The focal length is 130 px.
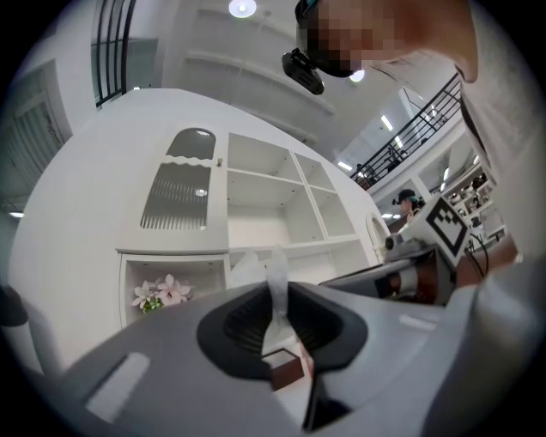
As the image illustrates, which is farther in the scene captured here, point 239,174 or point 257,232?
point 257,232

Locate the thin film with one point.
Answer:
[277,286]

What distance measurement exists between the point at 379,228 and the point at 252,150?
1.874 meters

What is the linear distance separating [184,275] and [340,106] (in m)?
5.685

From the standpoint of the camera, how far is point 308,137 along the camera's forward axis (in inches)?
180.55

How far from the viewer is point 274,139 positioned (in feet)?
4.269

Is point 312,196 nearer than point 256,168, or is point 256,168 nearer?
point 312,196

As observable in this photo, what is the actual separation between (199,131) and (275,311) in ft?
2.368

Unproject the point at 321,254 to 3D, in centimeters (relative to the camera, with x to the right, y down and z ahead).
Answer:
(31.2, 23.3, 78.9)

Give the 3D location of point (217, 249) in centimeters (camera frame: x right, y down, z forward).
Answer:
(-14.1, 7.9, 31.2)

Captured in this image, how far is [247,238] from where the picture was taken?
0.635 metres

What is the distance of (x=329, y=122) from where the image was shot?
156.32 inches

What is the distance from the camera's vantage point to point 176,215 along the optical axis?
1.003ft

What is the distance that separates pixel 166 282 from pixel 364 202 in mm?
2212

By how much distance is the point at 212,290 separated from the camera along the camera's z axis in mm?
427

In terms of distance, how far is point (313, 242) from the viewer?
19.14 inches

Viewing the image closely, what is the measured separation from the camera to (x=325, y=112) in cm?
363.7

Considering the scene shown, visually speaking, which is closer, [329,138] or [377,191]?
[377,191]
